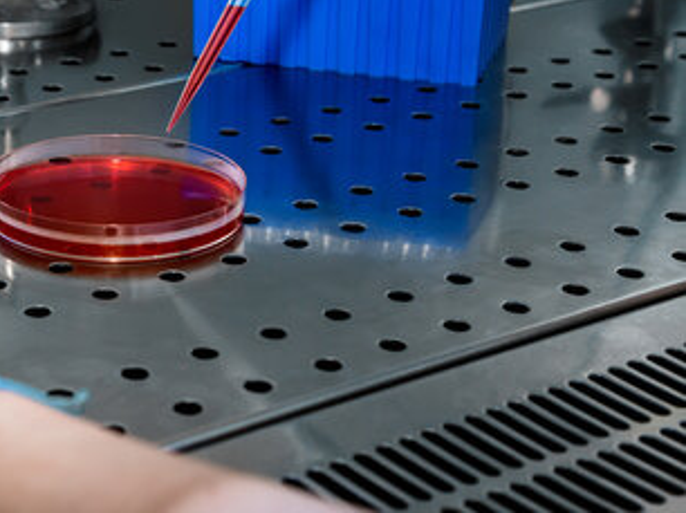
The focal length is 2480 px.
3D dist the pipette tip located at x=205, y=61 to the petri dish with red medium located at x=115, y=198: 7.5 cm
